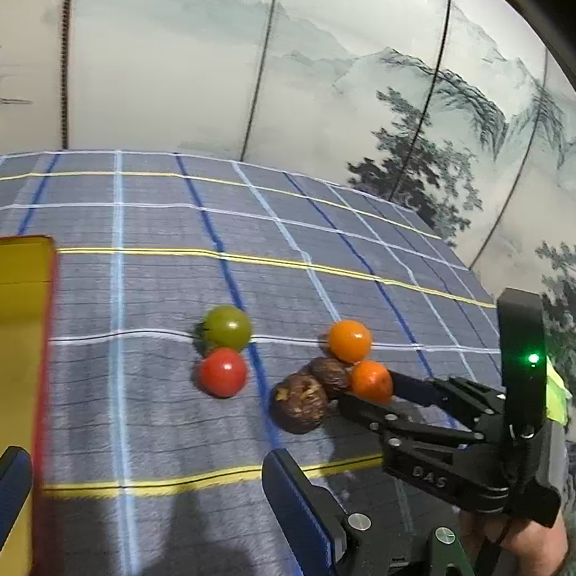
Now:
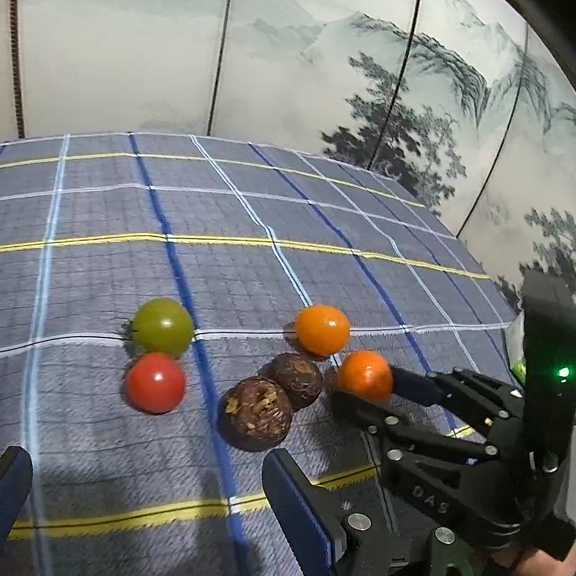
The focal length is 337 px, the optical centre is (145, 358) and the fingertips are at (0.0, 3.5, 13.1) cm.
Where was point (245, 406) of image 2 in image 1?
[293, 395]
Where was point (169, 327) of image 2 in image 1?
[234, 328]
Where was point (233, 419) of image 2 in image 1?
[283, 405]
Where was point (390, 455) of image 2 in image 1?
[391, 442]
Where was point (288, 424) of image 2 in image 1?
[324, 412]
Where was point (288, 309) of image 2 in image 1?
[321, 323]
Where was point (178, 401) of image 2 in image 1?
[239, 389]
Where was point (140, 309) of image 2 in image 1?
[207, 313]
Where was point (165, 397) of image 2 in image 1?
[233, 383]
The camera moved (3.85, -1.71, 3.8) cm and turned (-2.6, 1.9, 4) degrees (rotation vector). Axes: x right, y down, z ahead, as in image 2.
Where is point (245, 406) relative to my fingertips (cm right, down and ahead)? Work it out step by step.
Same point in image 1: (293, 395)
Lens distortion: small
Corrected for the turn = (293, 395) rotated by (2.6, -1.9, -4) degrees = (281, 369)
Disparity in y = 369 − 406 = -37 px
Pixels from centre = 369 − 358 = 11 px
Depth = (focal length × move down − pixels from centre × move ahead) ÷ disparity = (337 × (-1.71) − 11 × 3.8) ÷ (-37) = (-576.27 − 41.8) ÷ (-37) = -618.07 ÷ (-37) = 16.7 cm
Right of the camera ≈ 5.2 cm
Down from the camera ≈ 2.5 cm
From the fingertips = (right, down, depth) − fingertips = (5.2, 2.5, 16.7) − (0.0, 3.5, 13.1) = (5.2, -1.0, 3.6) cm
If I closed now, would that point be between the fingertips? no
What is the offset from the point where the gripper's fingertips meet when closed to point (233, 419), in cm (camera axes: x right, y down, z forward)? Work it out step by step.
Same point in image 1: (283, 405)
Lens distortion: too large to triangulate
Depth by eye ≈ 17.0 cm
Right of the camera ≈ 4.6 cm
Down from the camera ≈ 3.2 cm
From the fingertips = (right, down, depth) − fingertips = (4.6, 3.2, 17.0) − (0.0, 3.5, 13.1) = (4.6, -0.3, 3.9) cm
If I closed now, would that point be between the fingertips? no
